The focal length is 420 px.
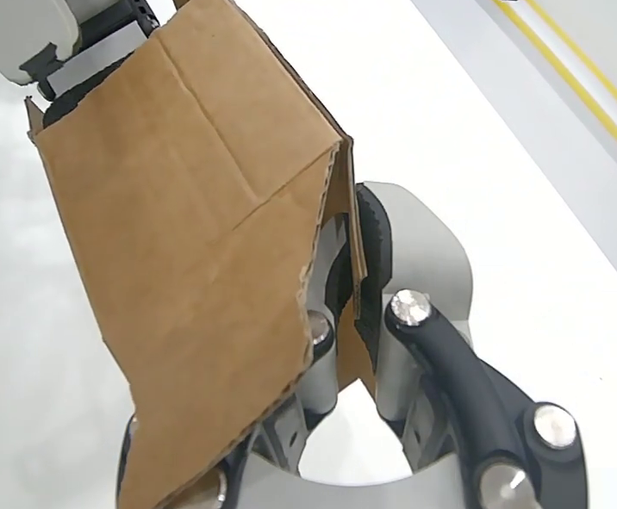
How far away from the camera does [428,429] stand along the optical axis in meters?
0.077

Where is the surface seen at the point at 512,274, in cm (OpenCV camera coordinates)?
(20.9, 2.6, 42.3)

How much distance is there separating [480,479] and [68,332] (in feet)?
1.035

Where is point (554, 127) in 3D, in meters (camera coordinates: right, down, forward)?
(1.015, -0.511, 1.576)

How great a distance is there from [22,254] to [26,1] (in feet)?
0.808

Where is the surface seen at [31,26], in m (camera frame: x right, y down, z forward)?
(-0.084, -0.067, 0.123)

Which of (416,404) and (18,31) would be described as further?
(18,31)

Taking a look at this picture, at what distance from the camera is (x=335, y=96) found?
18.45 inches

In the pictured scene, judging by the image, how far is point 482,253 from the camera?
425mm

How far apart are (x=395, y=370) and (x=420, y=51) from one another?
579mm

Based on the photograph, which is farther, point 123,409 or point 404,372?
point 123,409

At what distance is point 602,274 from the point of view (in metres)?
0.454

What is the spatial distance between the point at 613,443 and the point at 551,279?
15.8 centimetres

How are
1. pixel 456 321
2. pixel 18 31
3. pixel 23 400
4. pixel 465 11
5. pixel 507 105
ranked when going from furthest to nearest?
pixel 465 11 → pixel 507 105 → pixel 23 400 → pixel 18 31 → pixel 456 321

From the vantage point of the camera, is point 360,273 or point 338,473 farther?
point 338,473

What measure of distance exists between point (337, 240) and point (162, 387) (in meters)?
0.045

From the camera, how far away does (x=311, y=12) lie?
527 millimetres

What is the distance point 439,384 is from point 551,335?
1.312 feet

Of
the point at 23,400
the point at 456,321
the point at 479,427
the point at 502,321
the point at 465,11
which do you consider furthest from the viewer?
the point at 465,11

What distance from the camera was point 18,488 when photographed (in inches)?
10.76

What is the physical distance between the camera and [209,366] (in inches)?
3.11

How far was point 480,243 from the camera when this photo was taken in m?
0.429

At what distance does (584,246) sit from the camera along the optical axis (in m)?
0.467
